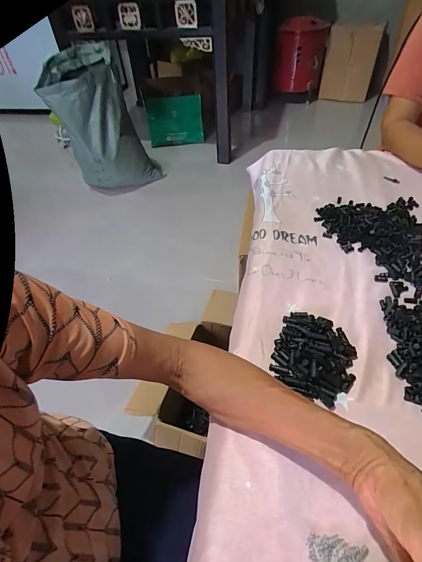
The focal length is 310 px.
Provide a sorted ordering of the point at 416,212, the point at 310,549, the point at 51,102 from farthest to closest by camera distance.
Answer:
the point at 51,102 → the point at 416,212 → the point at 310,549

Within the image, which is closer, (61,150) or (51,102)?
(51,102)

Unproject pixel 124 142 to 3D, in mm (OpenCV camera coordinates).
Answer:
(-415, -667, 1487)

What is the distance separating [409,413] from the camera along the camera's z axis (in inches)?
13.81

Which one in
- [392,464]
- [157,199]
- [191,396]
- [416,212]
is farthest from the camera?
[157,199]

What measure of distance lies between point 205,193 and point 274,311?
1.572m

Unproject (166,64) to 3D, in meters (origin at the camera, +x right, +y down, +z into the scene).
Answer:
(-0.294, -1.428, 2.037)

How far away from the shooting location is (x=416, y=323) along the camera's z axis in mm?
403

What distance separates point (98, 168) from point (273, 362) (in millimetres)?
1418

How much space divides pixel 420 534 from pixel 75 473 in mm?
355

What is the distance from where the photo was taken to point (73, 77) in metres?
1.280

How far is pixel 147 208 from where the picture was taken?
6.707 ft

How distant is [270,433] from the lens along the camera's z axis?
1.020 feet

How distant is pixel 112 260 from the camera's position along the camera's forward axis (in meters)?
2.137

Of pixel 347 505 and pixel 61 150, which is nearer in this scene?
pixel 347 505

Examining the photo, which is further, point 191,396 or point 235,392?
point 191,396

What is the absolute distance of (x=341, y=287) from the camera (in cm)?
48.4

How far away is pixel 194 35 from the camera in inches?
50.72

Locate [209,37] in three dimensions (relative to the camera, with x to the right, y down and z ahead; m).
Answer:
(-0.005, -0.995, 1.260)

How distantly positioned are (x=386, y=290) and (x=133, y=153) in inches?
56.11

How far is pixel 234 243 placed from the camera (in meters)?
1.796

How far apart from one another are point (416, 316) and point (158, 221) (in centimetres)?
178.7

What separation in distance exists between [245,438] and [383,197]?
21.58 inches
